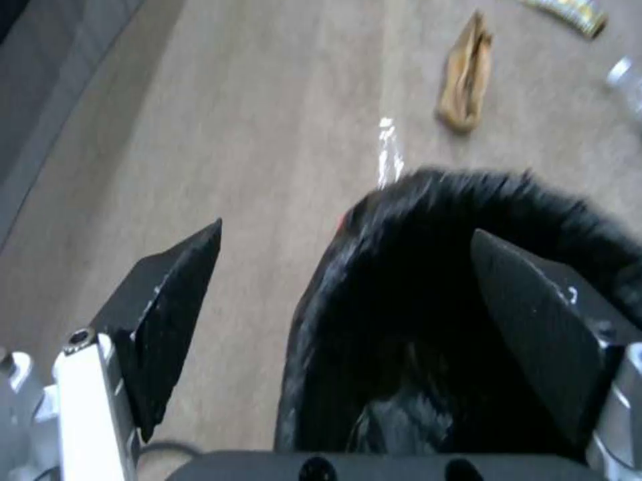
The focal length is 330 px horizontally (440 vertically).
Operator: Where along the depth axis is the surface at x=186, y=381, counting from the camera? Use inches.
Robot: 17.5 in
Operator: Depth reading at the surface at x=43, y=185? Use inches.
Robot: 21.8 in
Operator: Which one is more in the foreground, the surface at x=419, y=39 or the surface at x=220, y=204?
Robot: The surface at x=220, y=204
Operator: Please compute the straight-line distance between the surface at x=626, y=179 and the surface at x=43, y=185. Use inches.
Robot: 39.6 in
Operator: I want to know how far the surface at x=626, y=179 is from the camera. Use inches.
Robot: 21.8 in
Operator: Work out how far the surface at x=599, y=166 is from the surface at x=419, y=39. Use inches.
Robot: 14.6 in
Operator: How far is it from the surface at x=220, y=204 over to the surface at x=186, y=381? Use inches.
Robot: 8.5 in
